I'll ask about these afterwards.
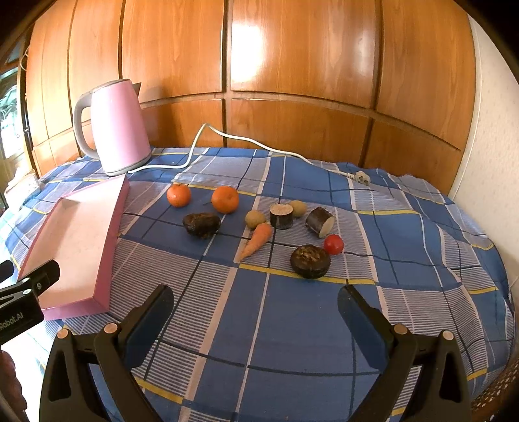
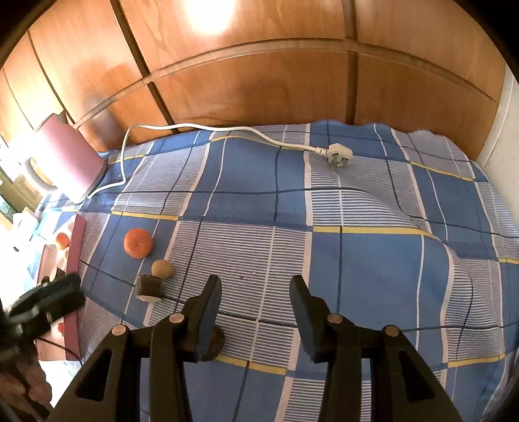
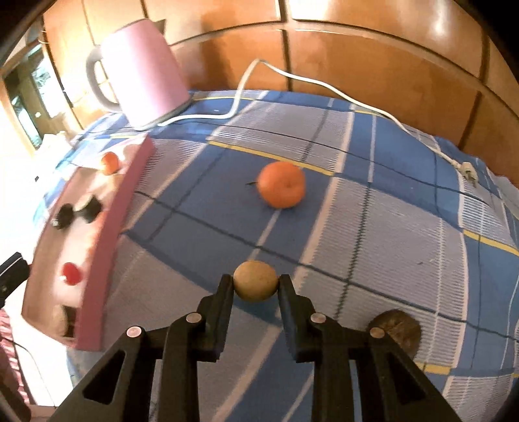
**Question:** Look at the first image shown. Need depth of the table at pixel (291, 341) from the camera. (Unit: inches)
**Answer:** 6 in

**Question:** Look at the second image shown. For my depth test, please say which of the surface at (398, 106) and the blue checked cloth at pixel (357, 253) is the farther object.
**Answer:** the surface at (398, 106)

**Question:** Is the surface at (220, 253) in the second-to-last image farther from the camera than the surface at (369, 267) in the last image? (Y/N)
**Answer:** Y

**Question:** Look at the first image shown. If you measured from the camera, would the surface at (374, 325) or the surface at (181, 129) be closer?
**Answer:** the surface at (374, 325)

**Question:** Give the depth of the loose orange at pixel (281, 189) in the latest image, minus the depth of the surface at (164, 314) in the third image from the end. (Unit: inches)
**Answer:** 3 in

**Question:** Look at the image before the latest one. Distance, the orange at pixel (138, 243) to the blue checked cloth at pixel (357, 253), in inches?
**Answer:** 10 in

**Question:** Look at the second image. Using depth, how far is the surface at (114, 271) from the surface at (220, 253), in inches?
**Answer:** 7 in

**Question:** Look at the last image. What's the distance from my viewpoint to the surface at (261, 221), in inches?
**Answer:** 7 in

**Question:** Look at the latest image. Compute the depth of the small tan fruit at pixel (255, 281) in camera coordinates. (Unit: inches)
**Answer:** 4 in

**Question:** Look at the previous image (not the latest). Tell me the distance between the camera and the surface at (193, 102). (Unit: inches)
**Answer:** 13 in

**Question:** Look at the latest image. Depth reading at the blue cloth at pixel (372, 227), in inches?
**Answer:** 6 in

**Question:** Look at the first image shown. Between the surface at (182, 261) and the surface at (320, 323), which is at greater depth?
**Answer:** the surface at (182, 261)

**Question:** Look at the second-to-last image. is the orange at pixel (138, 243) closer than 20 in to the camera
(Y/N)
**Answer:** Y

